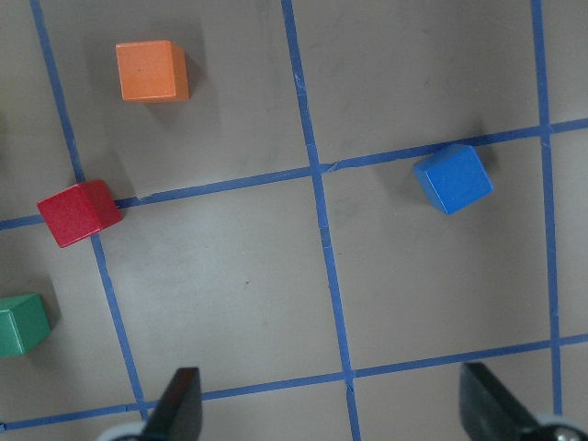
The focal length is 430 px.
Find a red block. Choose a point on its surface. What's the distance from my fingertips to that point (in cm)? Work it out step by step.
Where the fingertips would meet: at (327, 374), depth ≈ 16.0 cm
Red block: at (76, 213), depth ≈ 40.6 cm
Ahead = object depth - fingertip depth = 40.6 - 16.0 = 24.6 cm
Right of the fingertips ≈ -22.0 cm
Down from the fingertips ≈ -6.4 cm
Total distance = √(ahead² + right² + down²) = √(24.6² + (-22.0)² + (-6.4)²) = 33.6 cm
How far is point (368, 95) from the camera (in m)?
0.428
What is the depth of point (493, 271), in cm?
46.4
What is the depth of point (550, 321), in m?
0.475
